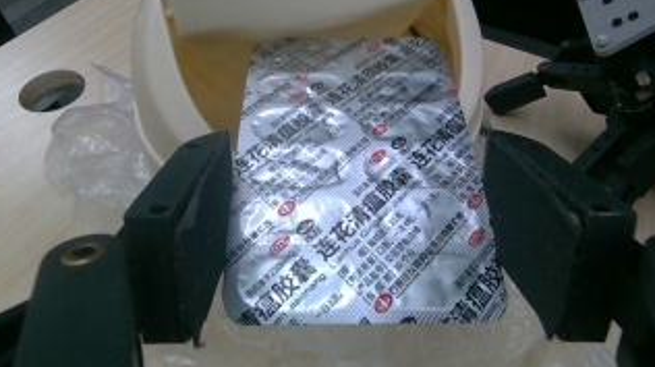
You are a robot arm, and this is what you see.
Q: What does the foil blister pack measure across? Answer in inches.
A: Best guess: 2.1 inches.
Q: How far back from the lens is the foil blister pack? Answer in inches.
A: Depth: 3.5 inches.
